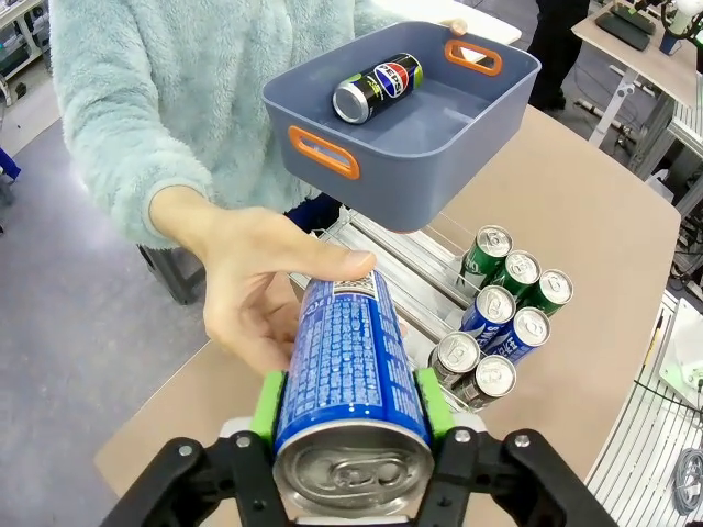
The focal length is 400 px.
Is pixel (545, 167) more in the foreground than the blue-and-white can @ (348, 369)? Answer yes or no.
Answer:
No
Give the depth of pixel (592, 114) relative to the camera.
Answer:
Its depth is about 2.315 m.
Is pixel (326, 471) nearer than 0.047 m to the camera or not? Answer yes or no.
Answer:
No
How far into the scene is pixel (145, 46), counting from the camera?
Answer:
Looks like 0.357 m.
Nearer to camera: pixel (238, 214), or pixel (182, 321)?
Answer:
Pixel (238, 214).
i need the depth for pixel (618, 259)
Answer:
About 0.666 m.
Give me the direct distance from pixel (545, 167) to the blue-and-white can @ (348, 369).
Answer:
approx 0.813 m
